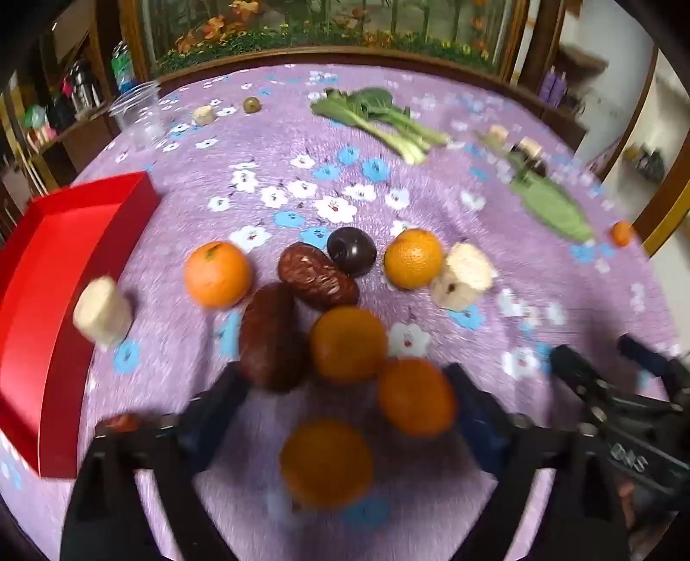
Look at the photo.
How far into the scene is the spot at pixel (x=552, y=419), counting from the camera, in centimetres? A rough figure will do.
Estimated at 10 cm.

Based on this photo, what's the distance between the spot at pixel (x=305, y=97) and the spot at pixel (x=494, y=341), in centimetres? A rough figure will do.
Straight line: 37 cm.

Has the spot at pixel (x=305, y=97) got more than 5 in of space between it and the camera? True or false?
True.

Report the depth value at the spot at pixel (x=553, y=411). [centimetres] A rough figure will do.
10 cm from the camera.

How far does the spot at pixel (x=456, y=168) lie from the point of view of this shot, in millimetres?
The camera is 199 mm from the spot at pixel (x=456, y=168).

